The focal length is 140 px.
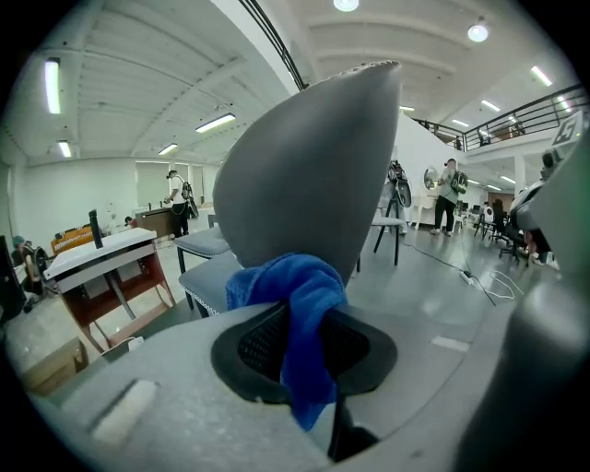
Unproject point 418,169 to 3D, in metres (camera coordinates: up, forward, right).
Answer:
(1.557, 2.556, 2.943)

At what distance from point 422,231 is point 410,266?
2137mm

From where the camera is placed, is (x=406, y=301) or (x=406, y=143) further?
(x=406, y=143)

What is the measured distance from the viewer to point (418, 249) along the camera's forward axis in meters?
1.553

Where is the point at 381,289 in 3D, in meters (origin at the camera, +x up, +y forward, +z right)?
(-0.412, 0.879, 0.614)

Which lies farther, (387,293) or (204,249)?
(387,293)

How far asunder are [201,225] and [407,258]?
450.6cm

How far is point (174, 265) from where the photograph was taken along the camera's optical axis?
1.577 metres

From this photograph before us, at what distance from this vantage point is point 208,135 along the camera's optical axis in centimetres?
323.0

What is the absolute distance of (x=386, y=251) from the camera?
1.556 meters

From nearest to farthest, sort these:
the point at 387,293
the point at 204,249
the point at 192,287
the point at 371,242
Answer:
the point at 192,287 → the point at 204,249 → the point at 387,293 → the point at 371,242

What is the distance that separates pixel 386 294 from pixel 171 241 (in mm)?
3883

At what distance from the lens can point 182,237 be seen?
64.0cm

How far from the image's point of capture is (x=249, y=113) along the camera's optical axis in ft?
8.307

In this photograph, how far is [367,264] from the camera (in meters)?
1.259

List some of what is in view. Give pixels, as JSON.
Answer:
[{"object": "wooden desk", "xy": [111, 268]}]

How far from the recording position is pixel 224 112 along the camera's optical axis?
2317 mm

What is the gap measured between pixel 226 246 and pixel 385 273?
124.7 centimetres
